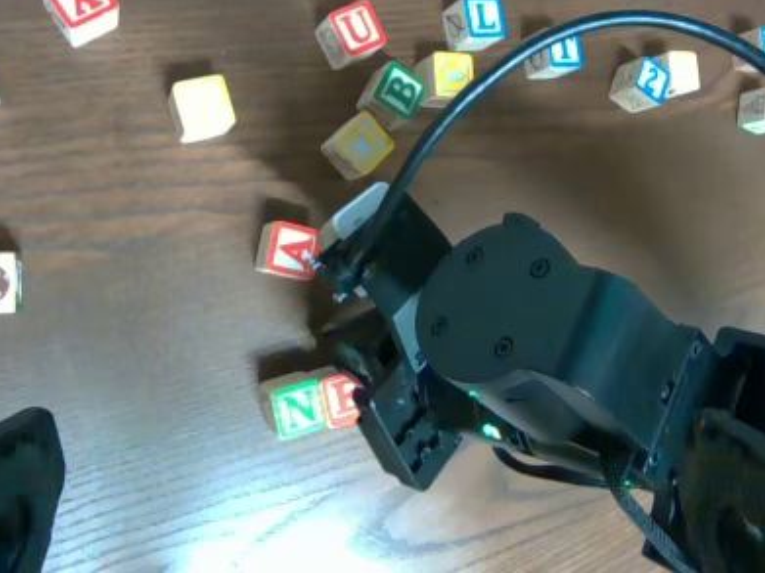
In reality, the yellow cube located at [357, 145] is 37 mm wide.
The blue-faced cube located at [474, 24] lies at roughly 436 mm from the camera.
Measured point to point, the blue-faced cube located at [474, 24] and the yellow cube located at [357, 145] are 125 mm apart.
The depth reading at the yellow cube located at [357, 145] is 397 mm.
